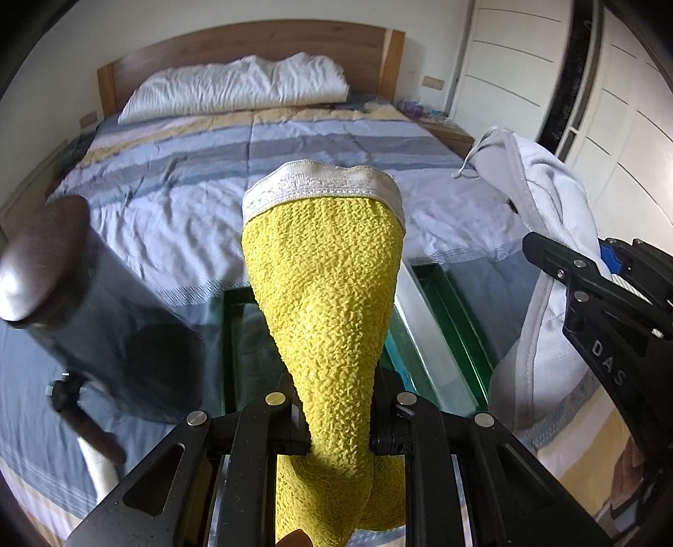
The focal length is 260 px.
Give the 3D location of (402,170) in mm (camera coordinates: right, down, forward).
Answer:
(167, -304, 617)

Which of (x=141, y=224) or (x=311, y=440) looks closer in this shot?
(x=311, y=440)

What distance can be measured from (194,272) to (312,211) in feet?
1.027

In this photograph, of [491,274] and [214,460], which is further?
[491,274]

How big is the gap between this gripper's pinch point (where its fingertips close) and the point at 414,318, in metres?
0.198

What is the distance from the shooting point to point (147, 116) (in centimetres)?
74.1

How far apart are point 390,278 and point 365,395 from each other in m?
0.046

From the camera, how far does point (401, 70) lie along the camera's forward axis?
1.230 m

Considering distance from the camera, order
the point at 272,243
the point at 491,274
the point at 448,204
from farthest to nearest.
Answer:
the point at 448,204 → the point at 491,274 → the point at 272,243

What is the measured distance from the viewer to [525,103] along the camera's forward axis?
2.863 feet

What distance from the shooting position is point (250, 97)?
32.41 inches

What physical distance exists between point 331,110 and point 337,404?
1198mm

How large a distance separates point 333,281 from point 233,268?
1.009 feet

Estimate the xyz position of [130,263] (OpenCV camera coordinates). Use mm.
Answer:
(-354, -41, 341)

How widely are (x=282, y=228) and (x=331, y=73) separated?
1.161 metres

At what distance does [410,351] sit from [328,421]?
239mm

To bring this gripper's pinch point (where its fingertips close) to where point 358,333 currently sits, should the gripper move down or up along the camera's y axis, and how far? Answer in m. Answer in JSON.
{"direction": "up", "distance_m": 0.020}

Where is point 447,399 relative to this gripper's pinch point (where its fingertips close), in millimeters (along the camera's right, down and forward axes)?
(123, 91, 127)

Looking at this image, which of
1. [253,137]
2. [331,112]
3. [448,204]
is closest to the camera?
[448,204]

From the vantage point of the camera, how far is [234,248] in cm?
38.5

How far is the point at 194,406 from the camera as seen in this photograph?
0.762ft

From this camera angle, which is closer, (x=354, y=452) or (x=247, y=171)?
(x=354, y=452)

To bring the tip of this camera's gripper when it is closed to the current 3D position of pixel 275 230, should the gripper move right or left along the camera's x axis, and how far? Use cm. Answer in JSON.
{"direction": "left", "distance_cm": 2.6}

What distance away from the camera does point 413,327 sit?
11.83 inches

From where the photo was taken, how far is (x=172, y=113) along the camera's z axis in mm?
780

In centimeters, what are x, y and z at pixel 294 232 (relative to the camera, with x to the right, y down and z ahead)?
(-1.8, -2.3, 10.5)

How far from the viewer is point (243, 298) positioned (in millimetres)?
302
